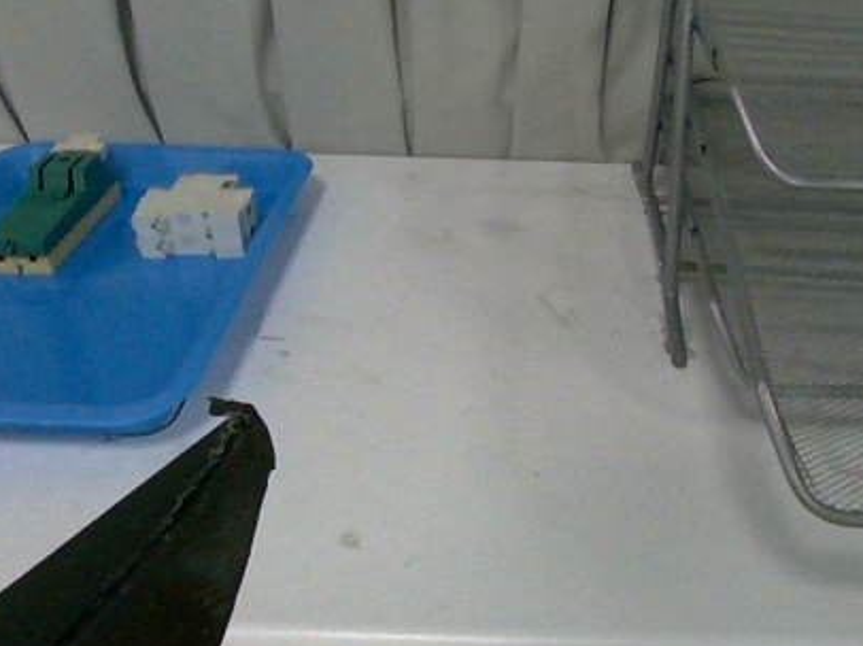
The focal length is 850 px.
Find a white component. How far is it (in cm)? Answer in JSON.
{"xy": [205, 215], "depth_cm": 61.2}
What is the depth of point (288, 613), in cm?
36.7
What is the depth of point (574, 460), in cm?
45.4
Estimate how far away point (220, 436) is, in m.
0.090
